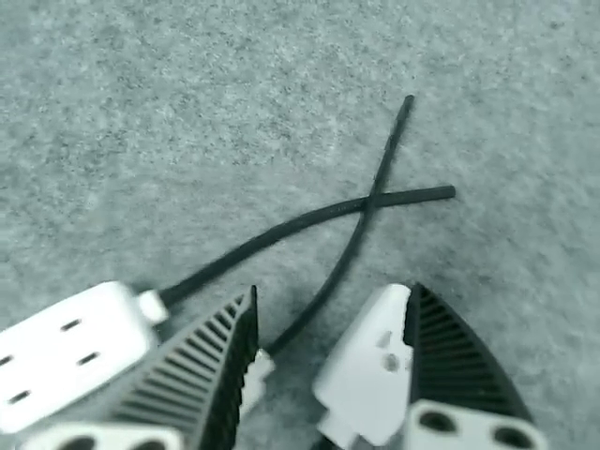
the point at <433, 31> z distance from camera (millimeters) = 178
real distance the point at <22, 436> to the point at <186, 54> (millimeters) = 146
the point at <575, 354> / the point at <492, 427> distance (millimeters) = 116
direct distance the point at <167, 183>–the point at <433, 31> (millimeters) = 126
